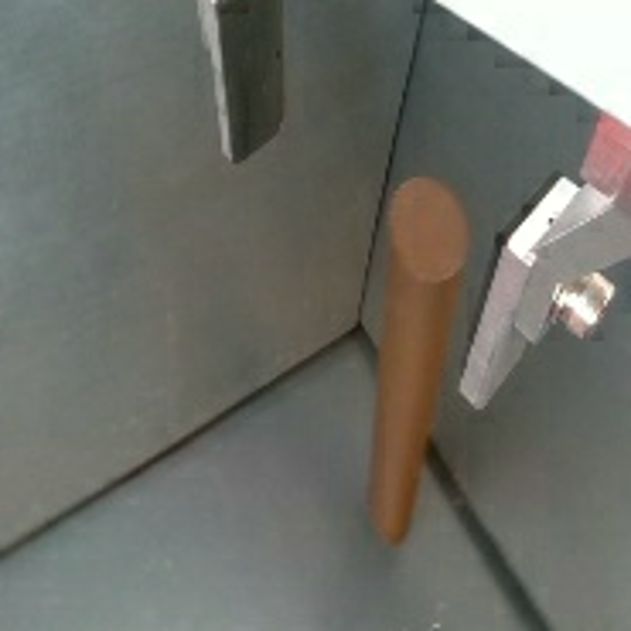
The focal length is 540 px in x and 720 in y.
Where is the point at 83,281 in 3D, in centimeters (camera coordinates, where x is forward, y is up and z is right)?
(27.2, 1.3, -11.7)

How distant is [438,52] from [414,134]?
0.124 ft

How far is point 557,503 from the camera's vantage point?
0.242 meters

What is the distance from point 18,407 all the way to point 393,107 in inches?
9.51

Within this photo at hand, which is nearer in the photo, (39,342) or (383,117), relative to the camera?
(39,342)

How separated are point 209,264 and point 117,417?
78mm

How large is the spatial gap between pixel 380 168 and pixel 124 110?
14.6 cm

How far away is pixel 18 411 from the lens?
265 mm

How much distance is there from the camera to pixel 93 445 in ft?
0.916

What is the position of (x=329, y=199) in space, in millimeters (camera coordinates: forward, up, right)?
(315, 51, 8)

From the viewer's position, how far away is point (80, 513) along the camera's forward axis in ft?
0.927

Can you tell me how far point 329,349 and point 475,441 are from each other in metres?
0.100

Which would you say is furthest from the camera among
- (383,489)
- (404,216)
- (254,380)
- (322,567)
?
(254,380)

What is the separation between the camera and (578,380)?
0.244m

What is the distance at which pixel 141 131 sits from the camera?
10.90 inches

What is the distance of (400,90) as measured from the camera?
327mm

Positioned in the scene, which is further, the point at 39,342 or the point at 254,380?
the point at 254,380

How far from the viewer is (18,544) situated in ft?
0.894

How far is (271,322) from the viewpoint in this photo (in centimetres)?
30.9

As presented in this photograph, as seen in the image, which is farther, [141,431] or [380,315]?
[380,315]

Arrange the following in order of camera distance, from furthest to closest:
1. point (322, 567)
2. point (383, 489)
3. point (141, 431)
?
point (141, 431), point (322, 567), point (383, 489)

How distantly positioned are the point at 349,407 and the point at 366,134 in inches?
4.78

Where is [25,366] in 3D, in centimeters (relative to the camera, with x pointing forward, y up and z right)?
(26.5, -1.9, -14.4)
